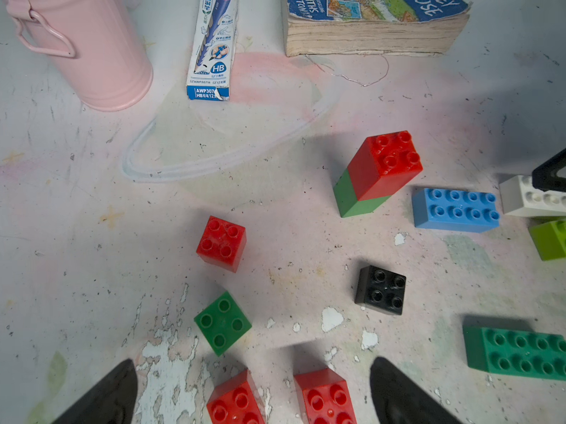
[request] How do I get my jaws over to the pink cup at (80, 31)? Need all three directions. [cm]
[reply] Left: 14.7cm, then up: 13.6cm, then forward: 19.0cm.
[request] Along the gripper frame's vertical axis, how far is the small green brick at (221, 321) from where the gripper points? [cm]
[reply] Down: 5.1cm.
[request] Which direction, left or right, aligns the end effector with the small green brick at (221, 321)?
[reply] Left.
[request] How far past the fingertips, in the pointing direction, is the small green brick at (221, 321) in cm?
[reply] 6.6cm.
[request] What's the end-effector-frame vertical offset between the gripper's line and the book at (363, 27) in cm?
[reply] Up: 15.4cm.
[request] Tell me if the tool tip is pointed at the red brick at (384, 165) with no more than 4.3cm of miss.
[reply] No.
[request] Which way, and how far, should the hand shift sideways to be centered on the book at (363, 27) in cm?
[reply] Right: 12.3cm.
